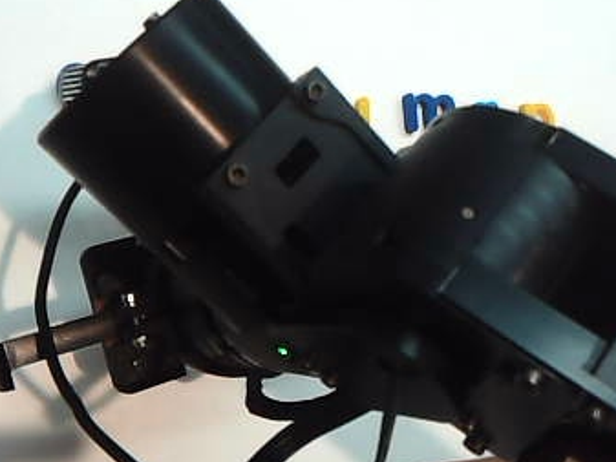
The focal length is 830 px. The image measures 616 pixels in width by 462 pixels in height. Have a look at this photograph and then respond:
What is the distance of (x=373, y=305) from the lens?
0.157 metres

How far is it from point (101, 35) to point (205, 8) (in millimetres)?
235

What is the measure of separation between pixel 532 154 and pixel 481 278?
0.102 ft

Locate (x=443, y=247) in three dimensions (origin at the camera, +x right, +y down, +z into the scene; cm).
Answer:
(2.5, 0.3, 15.2)

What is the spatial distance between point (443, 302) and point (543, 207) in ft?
0.096

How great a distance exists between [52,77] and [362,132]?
250mm

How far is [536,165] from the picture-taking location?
0.526 ft

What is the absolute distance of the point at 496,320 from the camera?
14.3 cm

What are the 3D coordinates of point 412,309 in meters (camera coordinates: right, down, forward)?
(0.019, 0.014, 0.151)

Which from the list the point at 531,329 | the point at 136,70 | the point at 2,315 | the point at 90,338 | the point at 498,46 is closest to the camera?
the point at 531,329

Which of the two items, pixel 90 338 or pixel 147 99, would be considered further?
pixel 90 338

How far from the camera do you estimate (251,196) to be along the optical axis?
0.193 meters

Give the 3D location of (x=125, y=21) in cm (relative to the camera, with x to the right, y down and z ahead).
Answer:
(-9.3, -10.7, 42.5)

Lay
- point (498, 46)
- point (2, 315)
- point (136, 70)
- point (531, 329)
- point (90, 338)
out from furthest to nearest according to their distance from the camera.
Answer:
point (498, 46) → point (2, 315) → point (90, 338) → point (136, 70) → point (531, 329)

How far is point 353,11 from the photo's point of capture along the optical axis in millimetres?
478

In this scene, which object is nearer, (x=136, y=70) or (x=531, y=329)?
(x=531, y=329)

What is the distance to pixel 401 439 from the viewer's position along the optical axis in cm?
45.5

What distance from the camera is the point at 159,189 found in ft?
0.661

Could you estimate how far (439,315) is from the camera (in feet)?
0.485

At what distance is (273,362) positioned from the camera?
0.217 metres

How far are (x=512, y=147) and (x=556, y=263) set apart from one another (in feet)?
0.084

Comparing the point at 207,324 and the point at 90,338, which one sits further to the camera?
the point at 90,338

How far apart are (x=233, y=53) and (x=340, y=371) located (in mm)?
82
